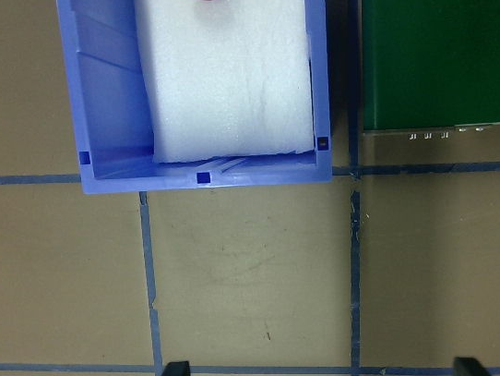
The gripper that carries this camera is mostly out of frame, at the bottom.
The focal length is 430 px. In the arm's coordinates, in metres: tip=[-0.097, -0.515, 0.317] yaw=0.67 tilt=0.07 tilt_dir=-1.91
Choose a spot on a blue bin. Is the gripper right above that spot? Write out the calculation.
Blue bin: pixel (113, 126)
Going straight down, the gripper lands at: (314, 223)
Offset right in the picture ≈ -0.177 m
Offset up in the picture ≈ 0.107 m
Picture right, in the arm's axes = (cos(yaw), sin(yaw)) = (cos(0.67), sin(0.67)) = (0.784, 0.621)
Picture up, in the arm's axes = (-sin(yaw), cos(yaw)) = (-0.621, 0.784)
Move = offset right × picture right + offset up × picture up = -0.177 × (0.784, 0.621) + 0.107 × (-0.621, 0.784) = (-0.205, -0.026) m
Target = tip + move = (-0.097, -0.515) + (-0.205, -0.026) = (-0.302, -0.541) m
Distance to move = √((-0.205)² + (-0.026)²) = 0.207 m
Lined up (within 0.02 m)? 0.207 ≥ 0.02, so no
